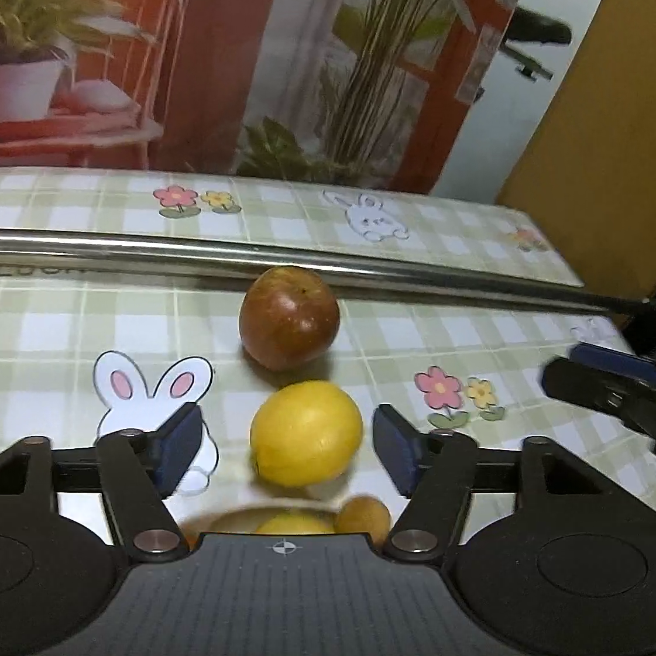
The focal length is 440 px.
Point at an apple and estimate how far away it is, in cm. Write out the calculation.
Location: (289, 318)
Edge pixels: (247, 354), (326, 284)
Size in the image = sqrt((326 - 247)^2 + (354 - 284)^2) = 106 px
Physical size: about 6.3 cm
Distance from the camera = focal length * physical size / size in the image = 440 * 6.3 / 106 = 26.2 cm
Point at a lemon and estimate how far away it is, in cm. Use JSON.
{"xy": [306, 432], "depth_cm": 20.0}
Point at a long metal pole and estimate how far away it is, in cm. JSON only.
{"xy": [235, 259], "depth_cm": 30.7}
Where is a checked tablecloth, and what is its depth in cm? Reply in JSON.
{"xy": [1, 323], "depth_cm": 24.1}
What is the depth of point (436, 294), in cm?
38.0
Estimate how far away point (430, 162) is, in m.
0.72
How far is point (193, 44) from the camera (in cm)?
47.5
